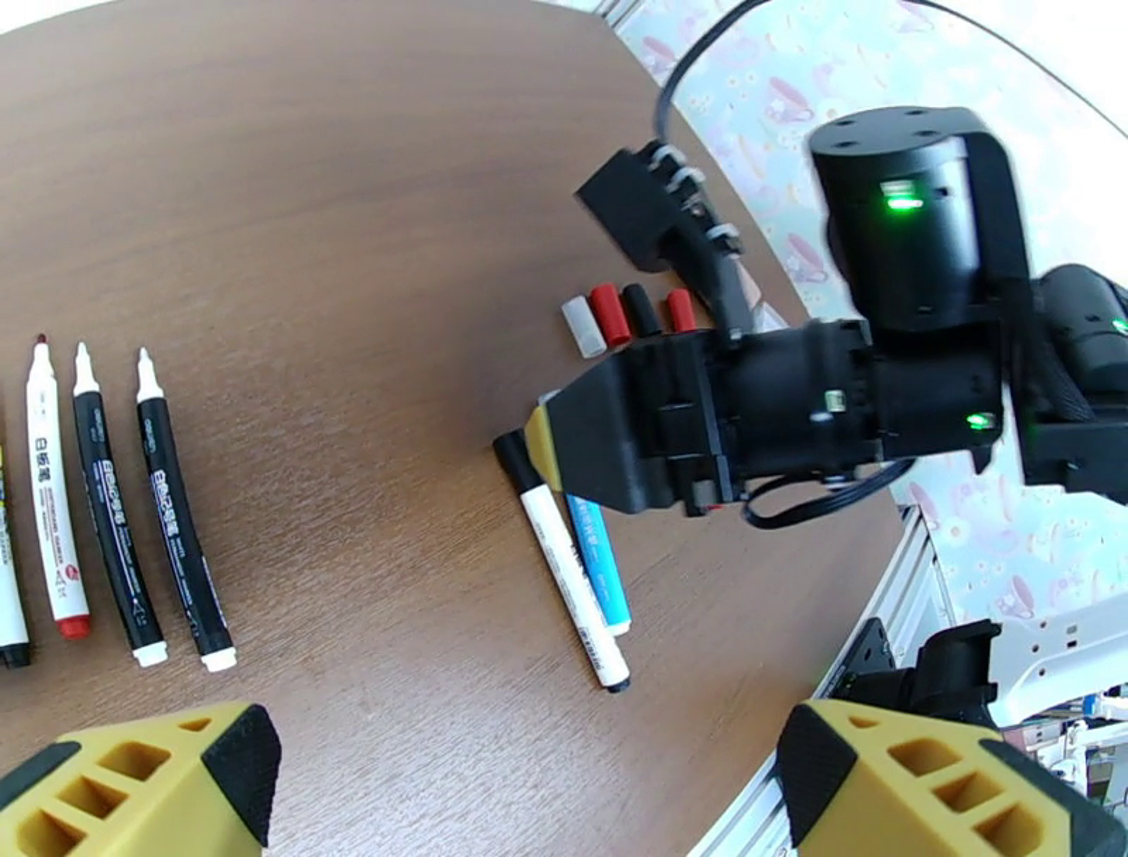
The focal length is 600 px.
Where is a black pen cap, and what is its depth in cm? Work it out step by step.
Location: (511, 450)
Edges: (505, 435), (529, 489)
Size in the image = sqrt((529 - 505)**2 + (489 - 435)**2) = 59 px
Actual size ~ 2.9 cm
Distance from the camera = focal length * actual size / size in the image = 600 * 2.9 / 59 = 29.5 cm
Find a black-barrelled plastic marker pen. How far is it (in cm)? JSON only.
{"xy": [103, 495], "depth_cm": 18.3}
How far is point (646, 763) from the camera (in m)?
0.287
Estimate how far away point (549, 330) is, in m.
0.351
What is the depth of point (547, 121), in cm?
42.9
